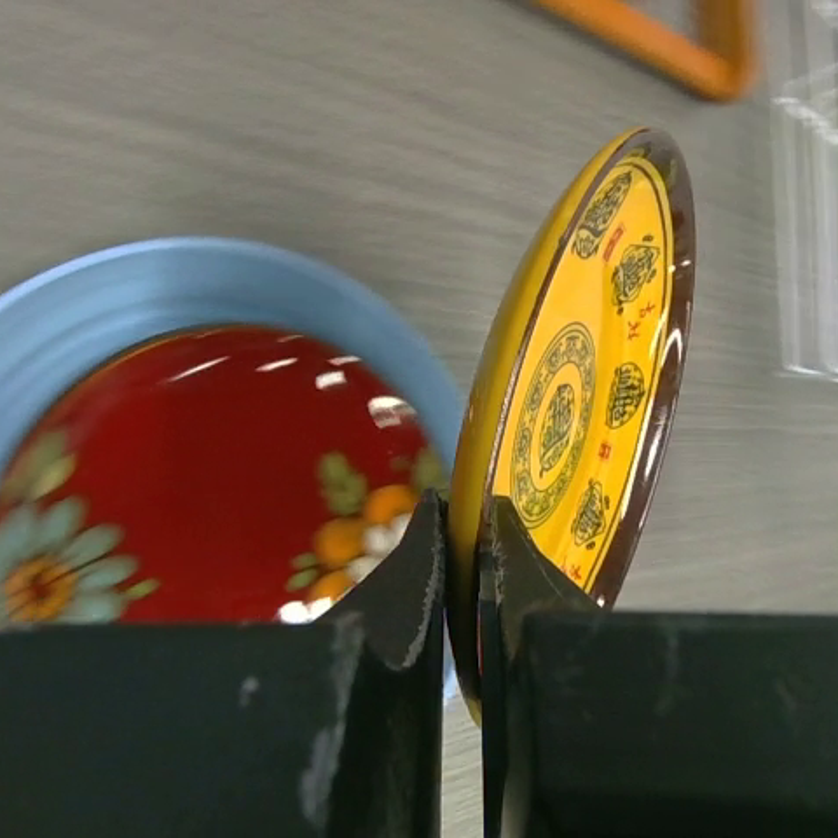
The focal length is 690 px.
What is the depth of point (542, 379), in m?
0.171
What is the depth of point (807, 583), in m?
0.488
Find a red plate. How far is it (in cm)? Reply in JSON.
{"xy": [229, 472], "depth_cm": 23.0}
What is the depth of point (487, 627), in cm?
8.0
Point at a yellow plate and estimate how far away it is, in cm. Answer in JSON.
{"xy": [578, 376], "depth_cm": 19.6}
